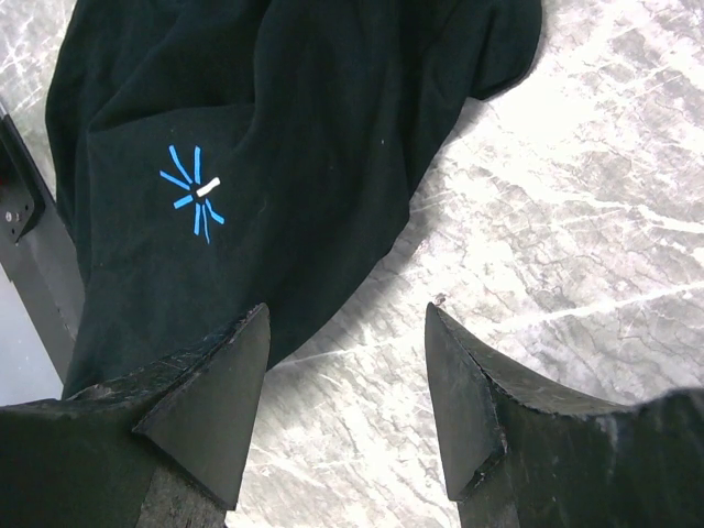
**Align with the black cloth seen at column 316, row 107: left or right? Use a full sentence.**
With respect to the fingers, the black cloth seen at column 316, row 107 is located on the left.

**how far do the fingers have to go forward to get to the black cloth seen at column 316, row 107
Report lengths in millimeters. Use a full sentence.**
The forward offset of the black cloth seen at column 316, row 107 from the gripper's fingertips along the gripper's pointing direction is 108 millimeters.

